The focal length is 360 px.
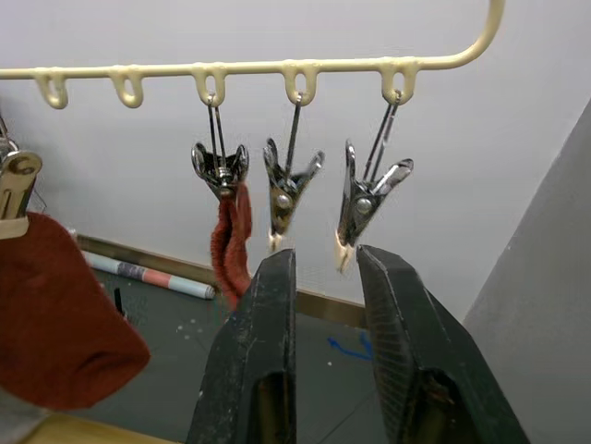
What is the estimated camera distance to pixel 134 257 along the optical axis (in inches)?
43.97

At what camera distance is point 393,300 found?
0.238 feet

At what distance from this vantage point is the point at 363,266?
0.097 meters

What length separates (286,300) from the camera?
0.075m

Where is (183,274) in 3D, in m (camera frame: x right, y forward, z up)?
(-0.344, 1.094, -0.163)

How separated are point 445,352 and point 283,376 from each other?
29 millimetres

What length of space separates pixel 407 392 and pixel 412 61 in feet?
0.667

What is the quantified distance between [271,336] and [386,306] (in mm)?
25

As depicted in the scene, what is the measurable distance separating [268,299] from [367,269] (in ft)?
0.101

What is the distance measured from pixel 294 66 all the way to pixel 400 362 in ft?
0.674

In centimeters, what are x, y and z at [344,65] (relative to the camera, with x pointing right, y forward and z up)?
(3.0, 22.4, 9.7)

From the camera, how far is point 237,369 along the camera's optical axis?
0.061 metres

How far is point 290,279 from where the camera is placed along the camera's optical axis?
8.4 cm

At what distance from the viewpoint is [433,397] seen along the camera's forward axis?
0.062 meters

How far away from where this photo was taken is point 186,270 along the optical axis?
1.087 metres

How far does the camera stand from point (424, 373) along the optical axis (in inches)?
2.37

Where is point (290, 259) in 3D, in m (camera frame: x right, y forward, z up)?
(-0.002, 0.095, -0.010)
